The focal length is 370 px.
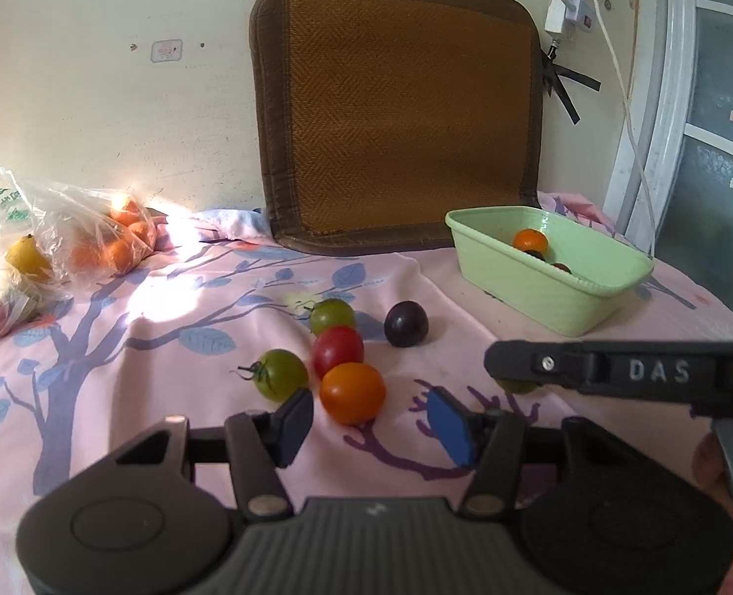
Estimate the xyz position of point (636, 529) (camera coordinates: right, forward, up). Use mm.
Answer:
(47, 41, -40)

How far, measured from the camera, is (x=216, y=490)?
126mm

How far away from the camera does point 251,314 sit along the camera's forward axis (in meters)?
0.237

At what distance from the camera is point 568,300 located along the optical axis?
8.88 inches

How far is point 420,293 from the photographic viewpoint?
28.0 centimetres

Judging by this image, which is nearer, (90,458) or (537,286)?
(90,458)

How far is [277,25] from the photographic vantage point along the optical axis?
28.3cm

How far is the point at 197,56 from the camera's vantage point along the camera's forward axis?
28.2 cm

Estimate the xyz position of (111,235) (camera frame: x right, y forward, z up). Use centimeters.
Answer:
(-23.0, 27.2, 5.8)

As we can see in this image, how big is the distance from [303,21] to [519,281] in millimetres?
318

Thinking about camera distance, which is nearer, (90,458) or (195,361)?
(90,458)

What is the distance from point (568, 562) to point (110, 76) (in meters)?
0.448

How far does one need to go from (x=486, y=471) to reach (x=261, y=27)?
39.0 centimetres

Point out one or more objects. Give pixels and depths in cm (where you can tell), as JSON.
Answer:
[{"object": "lemon", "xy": [29, 257]}, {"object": "orange tomato", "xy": [353, 393], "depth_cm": 16.0}, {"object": "brown woven cushion", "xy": [397, 119], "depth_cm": 37.4}, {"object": "dark plum", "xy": [405, 324], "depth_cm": 21.5}, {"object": "red tomato", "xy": [338, 351], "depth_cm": 18.1}]

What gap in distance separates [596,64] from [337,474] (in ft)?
2.190

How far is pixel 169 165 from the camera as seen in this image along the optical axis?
1.090ft

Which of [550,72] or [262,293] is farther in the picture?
[550,72]

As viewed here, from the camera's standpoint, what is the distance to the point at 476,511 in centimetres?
5.6
